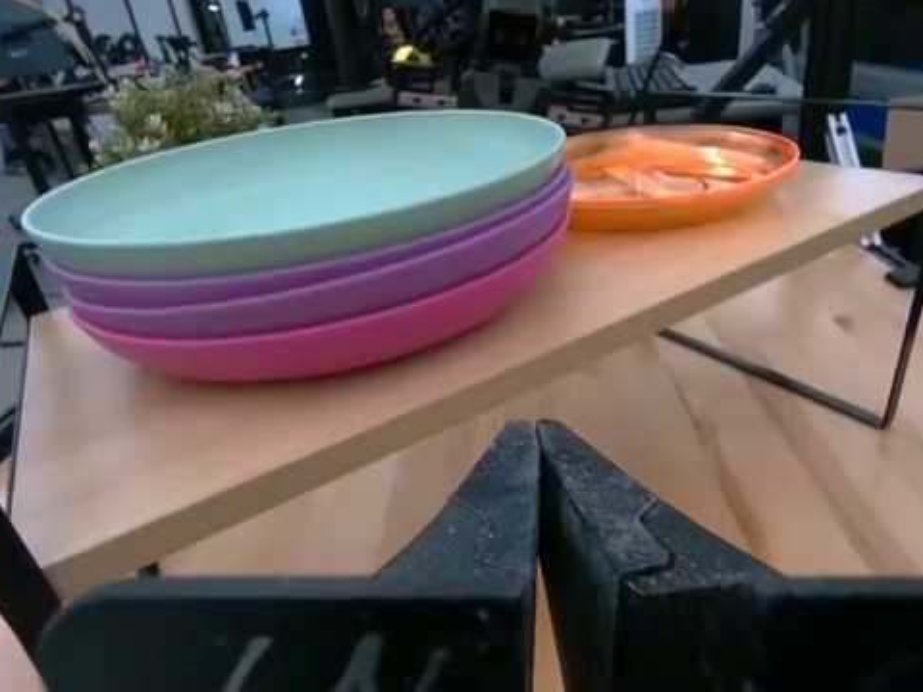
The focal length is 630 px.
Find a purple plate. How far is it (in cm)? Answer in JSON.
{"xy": [343, 297], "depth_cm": 16.5}
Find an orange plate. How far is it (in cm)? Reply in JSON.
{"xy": [669, 178], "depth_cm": 34.4}
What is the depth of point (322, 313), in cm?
16.6
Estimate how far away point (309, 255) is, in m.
0.159
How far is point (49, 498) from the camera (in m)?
0.160
